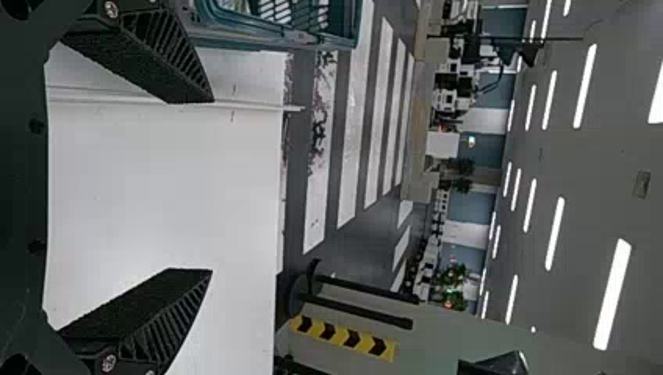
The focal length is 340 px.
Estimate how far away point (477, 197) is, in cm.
1333.9
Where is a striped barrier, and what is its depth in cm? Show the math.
Pixel: (357, 341)
Opposite edges: (291, 320), (394, 352)
Apparent size = √((394 - 291)² + (352 - 320)²) = 108 px
Actual size ≈ 79.3 cm
Distance from the camera = focal length × actual size / apparent size = 340 × 79.3 / 108 = 249.6 cm
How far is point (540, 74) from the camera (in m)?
8.705
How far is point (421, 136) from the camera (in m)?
7.296
